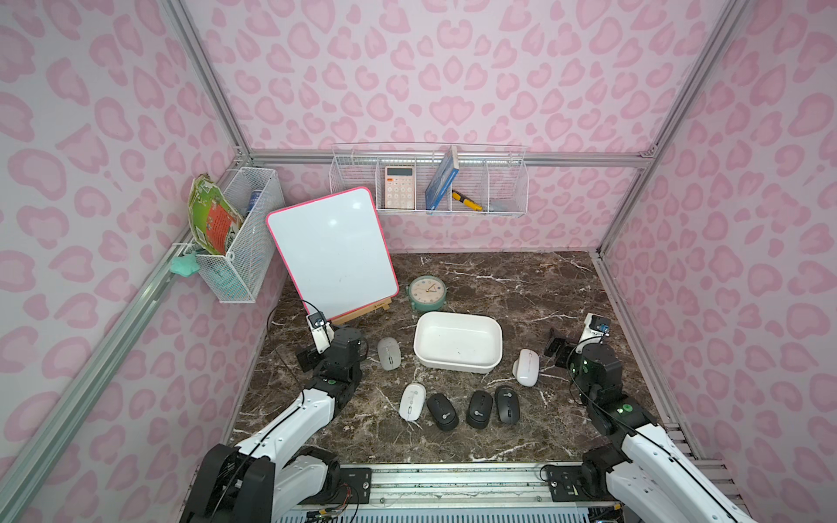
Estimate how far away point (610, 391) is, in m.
0.602
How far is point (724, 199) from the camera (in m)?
0.773
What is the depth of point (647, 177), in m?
0.999
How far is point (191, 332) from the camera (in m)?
0.773
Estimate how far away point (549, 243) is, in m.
1.254
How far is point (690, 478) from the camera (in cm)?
47.8
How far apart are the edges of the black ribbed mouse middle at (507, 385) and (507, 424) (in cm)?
9.8
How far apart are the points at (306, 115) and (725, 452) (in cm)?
135.3
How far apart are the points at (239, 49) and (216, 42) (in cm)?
5.0
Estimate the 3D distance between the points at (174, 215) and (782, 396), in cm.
132.5
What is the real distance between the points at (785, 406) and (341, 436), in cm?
95.4
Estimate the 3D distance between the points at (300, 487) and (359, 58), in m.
0.931
